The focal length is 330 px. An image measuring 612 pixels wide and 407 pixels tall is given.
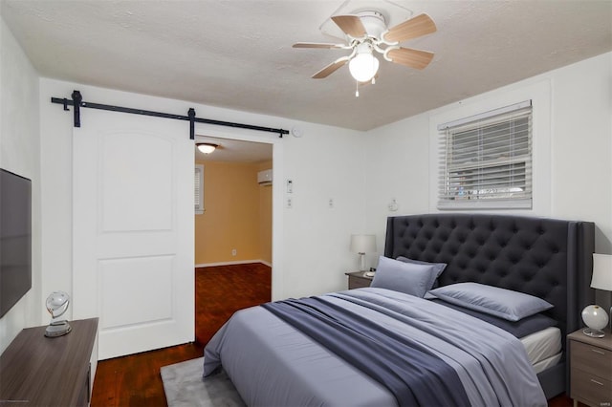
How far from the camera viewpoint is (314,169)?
13.2ft

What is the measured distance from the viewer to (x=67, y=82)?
2730 millimetres

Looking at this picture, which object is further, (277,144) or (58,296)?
(277,144)

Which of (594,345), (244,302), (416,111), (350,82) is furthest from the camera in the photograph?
(244,302)

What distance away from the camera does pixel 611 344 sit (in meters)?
1.94

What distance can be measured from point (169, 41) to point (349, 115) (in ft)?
6.88

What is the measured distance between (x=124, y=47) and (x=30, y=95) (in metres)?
0.85

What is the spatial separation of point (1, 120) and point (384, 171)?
3.51 meters

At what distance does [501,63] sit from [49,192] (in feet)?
11.9

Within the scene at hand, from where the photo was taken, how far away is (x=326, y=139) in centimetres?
412

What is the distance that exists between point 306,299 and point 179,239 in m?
1.41

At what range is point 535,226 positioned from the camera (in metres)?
2.50

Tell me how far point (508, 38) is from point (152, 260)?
3.27 metres

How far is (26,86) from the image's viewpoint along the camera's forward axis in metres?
2.25

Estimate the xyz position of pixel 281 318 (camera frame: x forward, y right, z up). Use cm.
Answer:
(226, -17, -80)

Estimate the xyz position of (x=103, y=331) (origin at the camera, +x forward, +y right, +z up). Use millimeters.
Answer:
(2857, -1762, -1112)

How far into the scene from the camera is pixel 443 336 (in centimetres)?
189

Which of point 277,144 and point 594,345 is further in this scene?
point 277,144

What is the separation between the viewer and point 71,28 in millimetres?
1932

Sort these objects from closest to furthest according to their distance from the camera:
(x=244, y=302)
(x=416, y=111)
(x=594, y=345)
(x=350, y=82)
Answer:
(x=594, y=345)
(x=350, y=82)
(x=416, y=111)
(x=244, y=302)

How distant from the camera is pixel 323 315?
2268 millimetres

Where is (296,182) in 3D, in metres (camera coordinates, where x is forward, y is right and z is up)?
(3.91, -0.11, 0.25)

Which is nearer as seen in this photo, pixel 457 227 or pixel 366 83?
pixel 366 83
